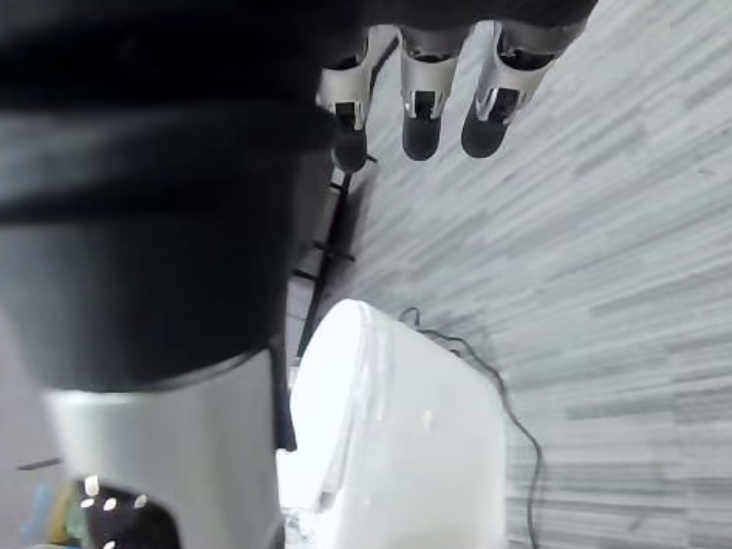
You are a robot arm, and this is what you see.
Does the point at 268,455 sit beyond the 0.05 metres mark from the camera?
Answer: yes
From where this photo was taken, how far away is the point at 680,85, in meters? Reply in plain English.
Answer: It's 0.762 metres away.
In terms of distance to the camera, which is greater: the point at 513,495 or the point at 720,232? Reply in plain English.
Answer: My answer is the point at 513,495.
Is the point at 601,424 or the point at 158,183 the nearer one? Reply in plain English.
Answer: The point at 158,183 is closer.
I'd like the distance from the camera to the point at 220,285. [meters] Reply in plain English.
Answer: 0.073 metres or so.
